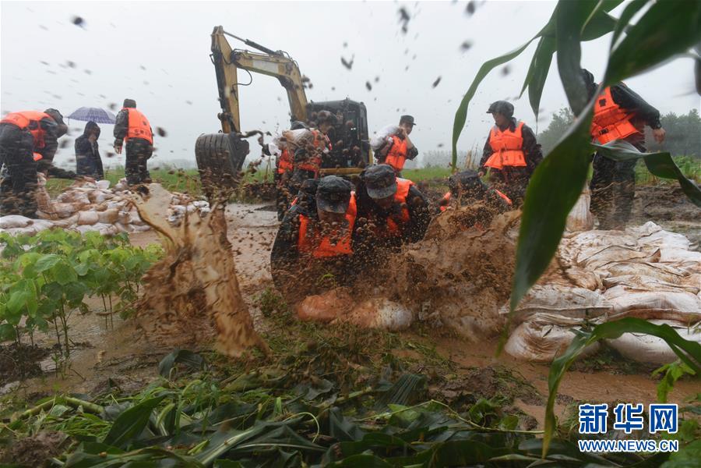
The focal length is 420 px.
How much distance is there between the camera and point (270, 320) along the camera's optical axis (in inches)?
126

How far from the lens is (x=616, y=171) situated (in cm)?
406

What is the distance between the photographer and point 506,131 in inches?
189

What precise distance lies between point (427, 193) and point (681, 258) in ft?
11.8

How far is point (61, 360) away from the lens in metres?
2.60

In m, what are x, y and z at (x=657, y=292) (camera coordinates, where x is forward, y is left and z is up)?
(2.47, -1.81, -0.34)

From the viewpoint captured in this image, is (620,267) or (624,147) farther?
(620,267)

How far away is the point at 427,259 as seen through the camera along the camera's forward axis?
2.99m

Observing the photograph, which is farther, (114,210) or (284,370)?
(114,210)

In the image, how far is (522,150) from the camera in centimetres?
480

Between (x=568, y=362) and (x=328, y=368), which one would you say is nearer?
(x=568, y=362)

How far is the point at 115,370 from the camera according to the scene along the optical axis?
2.53 metres

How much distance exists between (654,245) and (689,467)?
2891mm

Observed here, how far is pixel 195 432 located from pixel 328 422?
45cm

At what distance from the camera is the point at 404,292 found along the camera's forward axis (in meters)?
3.04

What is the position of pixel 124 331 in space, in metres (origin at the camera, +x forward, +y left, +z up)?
(3.10, 1.68, -0.72)

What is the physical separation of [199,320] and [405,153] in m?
4.93

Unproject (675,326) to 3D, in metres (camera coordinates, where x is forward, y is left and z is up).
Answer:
(2.31, -1.80, -0.51)

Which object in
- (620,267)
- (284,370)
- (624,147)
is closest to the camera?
(624,147)

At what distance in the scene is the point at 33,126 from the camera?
19.6ft

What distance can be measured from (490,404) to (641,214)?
607 centimetres

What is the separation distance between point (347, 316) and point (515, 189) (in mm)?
2778

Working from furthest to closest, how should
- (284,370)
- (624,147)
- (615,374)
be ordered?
(615,374), (284,370), (624,147)
